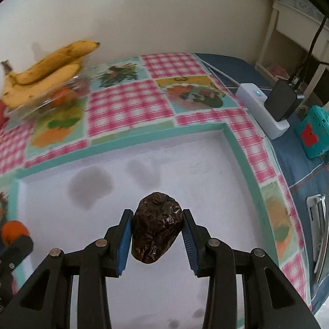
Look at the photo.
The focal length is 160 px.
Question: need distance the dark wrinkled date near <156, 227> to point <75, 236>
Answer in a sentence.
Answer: My estimate is 4.3 inches.

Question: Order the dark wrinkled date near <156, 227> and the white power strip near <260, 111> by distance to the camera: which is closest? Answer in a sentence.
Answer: The dark wrinkled date is the nearer one.

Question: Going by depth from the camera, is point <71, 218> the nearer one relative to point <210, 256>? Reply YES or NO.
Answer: NO.

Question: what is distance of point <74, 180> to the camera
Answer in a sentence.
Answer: I'd say 6.5 inches.

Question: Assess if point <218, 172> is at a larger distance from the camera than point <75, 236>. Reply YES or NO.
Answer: YES.

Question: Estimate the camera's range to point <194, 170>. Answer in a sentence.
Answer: That's 7.0 inches.

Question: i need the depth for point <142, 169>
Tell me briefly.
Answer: Depth: 6.9 inches.

